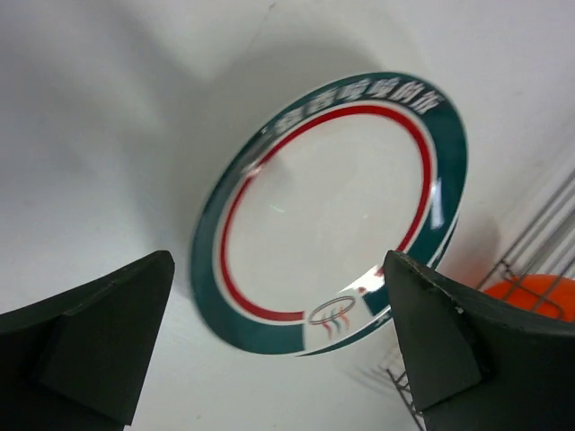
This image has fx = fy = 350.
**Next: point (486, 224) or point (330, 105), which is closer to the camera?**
point (330, 105)

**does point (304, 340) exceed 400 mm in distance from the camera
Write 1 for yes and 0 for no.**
0

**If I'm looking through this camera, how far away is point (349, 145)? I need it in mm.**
222

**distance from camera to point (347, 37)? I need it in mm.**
210

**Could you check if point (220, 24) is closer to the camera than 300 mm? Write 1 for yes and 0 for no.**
1

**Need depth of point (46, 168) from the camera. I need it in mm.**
167

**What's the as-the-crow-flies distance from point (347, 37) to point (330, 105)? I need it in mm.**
52

